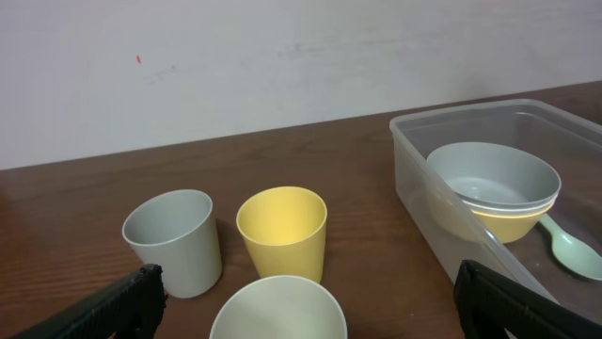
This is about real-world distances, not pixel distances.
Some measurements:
1. The spot at pixel (164, 14) is how far from the spot at pixel (350, 157)? Roughly is fine.
37 cm
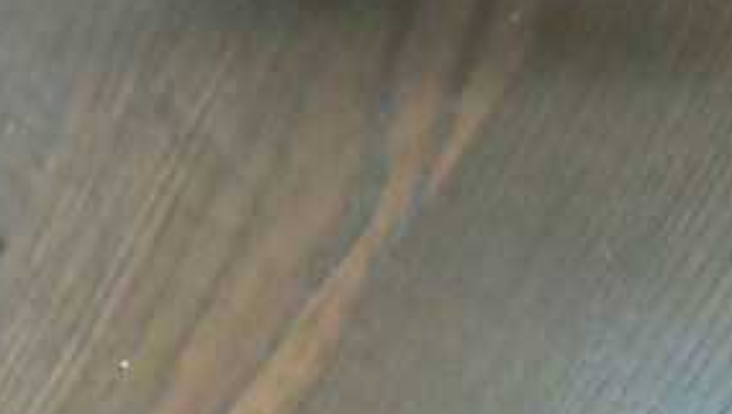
2. The spot at pixel (83, 243) is how far from the spot at pixel (29, 45)? Roughly is fine.
8 cm
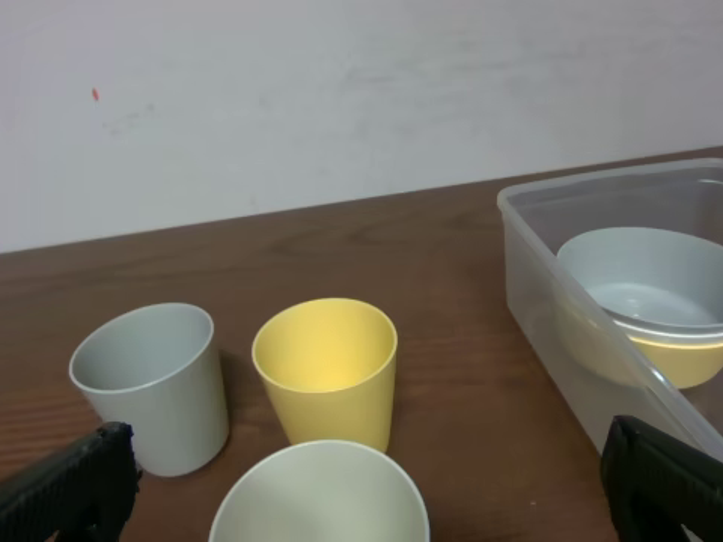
3. The spot at pixel (708, 366) is how far from the spot at pixel (526, 241)? Roughly is fine.
13 cm
